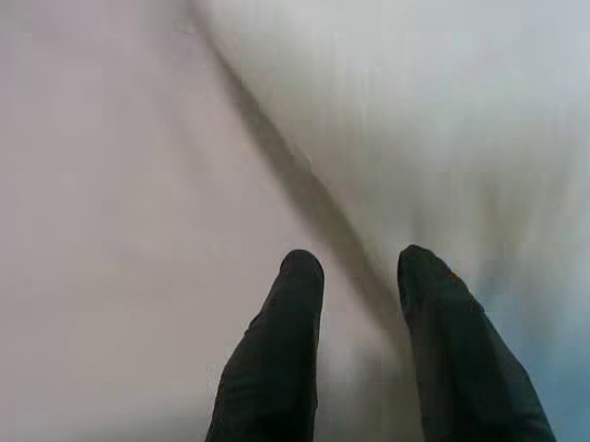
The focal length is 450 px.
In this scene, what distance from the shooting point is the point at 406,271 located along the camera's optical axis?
98mm

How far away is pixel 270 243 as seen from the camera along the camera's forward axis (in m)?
0.278

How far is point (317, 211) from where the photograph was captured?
0.286m

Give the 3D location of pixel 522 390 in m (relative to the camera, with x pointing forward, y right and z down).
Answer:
(0.067, 0.035, 0.026)

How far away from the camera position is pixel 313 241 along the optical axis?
0.275 m

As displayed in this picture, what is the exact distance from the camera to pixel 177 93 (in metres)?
0.362

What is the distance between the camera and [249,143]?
1.065ft

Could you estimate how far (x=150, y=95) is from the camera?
1.192ft

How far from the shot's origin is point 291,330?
71 mm

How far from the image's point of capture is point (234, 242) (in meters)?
0.281

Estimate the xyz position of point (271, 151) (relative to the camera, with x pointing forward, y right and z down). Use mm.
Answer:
(318, -17, -49)
